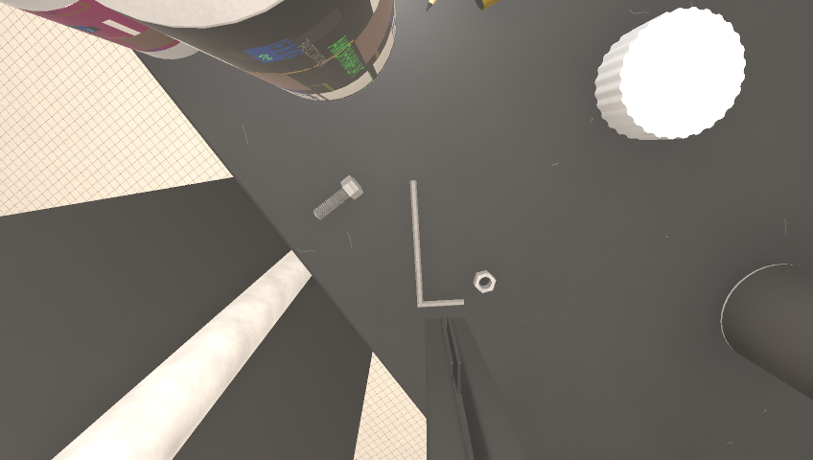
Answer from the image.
In this image, the cap @ (671, 76) sits on the gripper's right.
For the arm to point straight at the cap @ (671, 76), its up/down shift in the gripper's own frame is 0.08m up.
Getting the TCP in line with the bolt @ (339, 196) takes 0.04m left and 0.03m up.
Aiming the end effector at the spot at (783, 400) requires, in the camera image, a move down.
The forward distance from the fingertips along the approach axis to the bolt @ (339, 196) is 0.08m.
The off-center distance of the nut @ (488, 286) from the gripper centerline is 0.03m right.
To aim the arm at the spot at (742, 440), jog it 0.18m right and 0.11m down.
